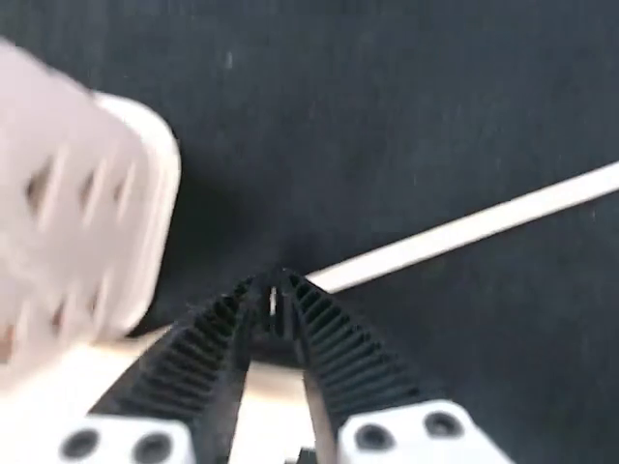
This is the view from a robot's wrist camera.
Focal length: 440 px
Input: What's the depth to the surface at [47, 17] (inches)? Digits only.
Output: 5.1
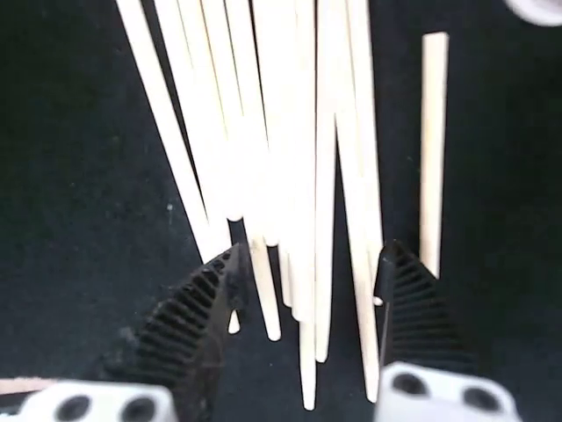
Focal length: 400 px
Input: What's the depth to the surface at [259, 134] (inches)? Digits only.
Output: 4.7
